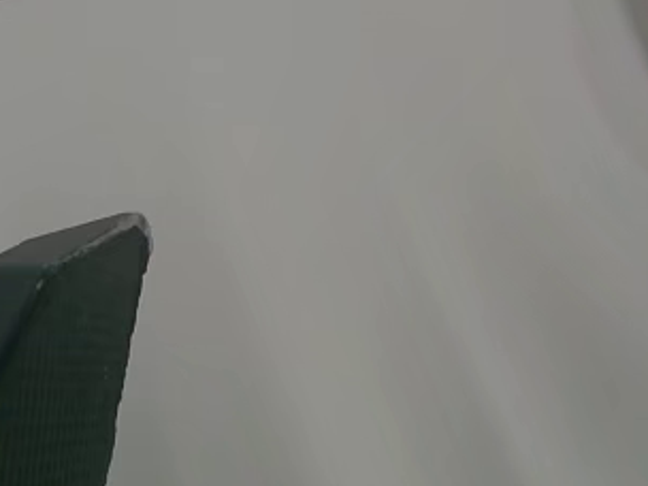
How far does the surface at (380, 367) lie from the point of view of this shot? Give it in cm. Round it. 20 cm or so.
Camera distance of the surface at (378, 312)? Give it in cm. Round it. It's 20 cm away.
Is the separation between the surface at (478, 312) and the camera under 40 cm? Yes.
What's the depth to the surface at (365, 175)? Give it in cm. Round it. The camera is 23 cm from the surface at (365, 175).
